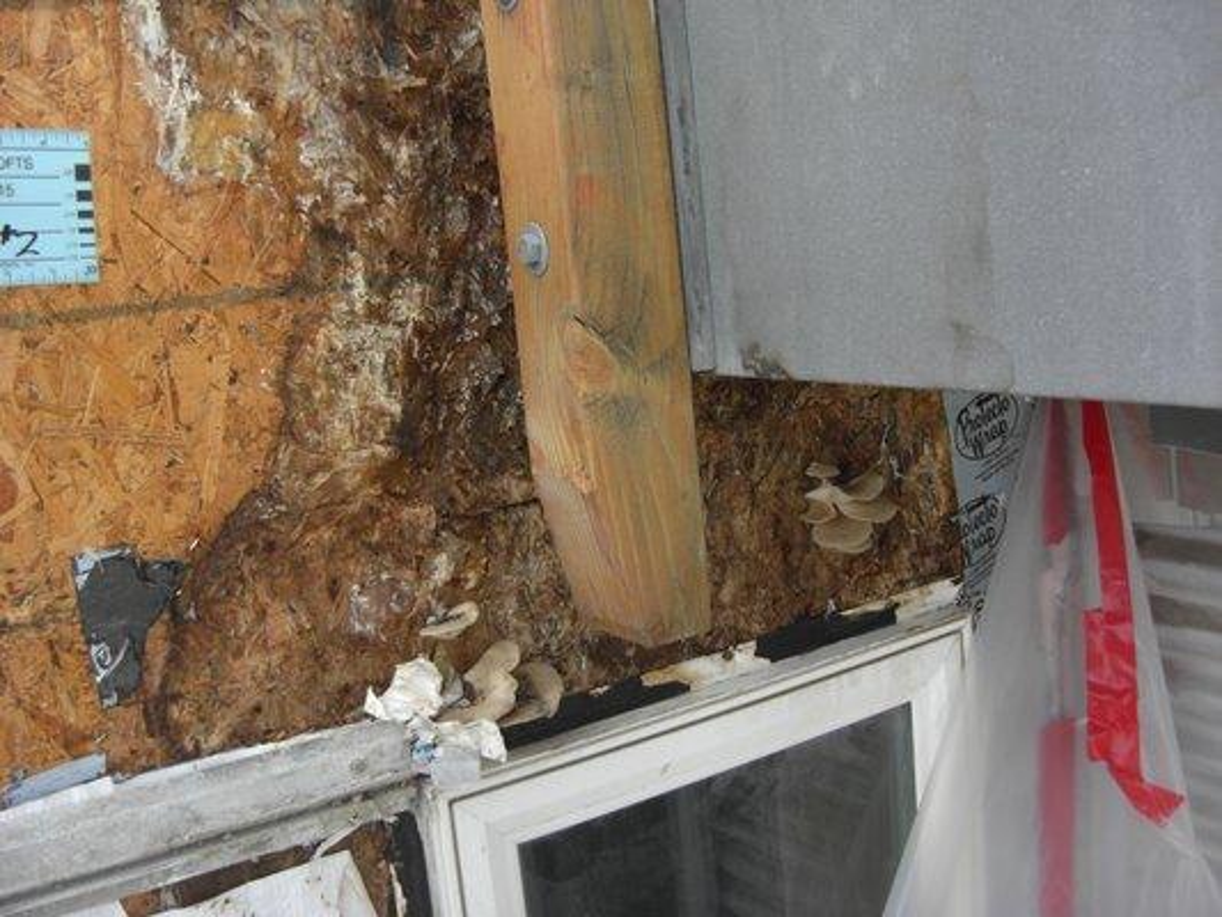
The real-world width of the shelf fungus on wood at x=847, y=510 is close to 5.2cm.
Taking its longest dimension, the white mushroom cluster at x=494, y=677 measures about 8.1cm.
